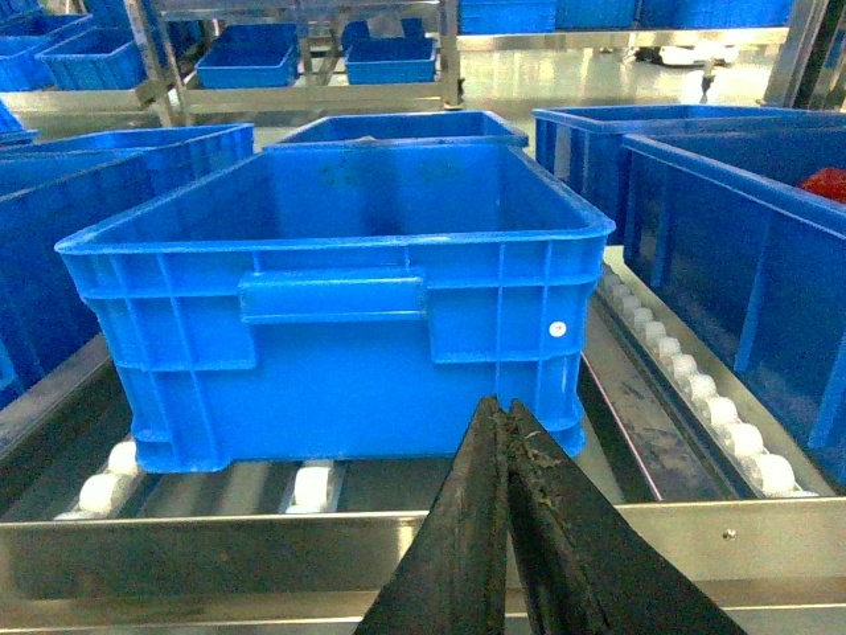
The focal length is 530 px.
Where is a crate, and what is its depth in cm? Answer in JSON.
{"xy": [333, 311], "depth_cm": 29.0}
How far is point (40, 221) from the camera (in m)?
0.48
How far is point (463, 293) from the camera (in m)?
0.30
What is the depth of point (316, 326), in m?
0.31
